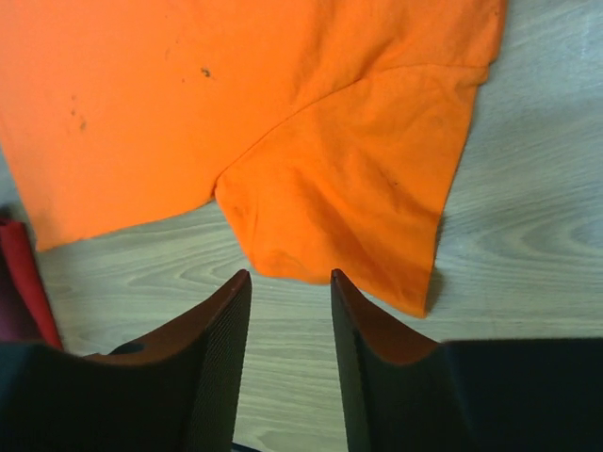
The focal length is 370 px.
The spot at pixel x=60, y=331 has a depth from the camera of 56.2 cm.
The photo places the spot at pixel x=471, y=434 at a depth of 3.0 cm.
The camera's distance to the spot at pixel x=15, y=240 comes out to 51.4 cm.
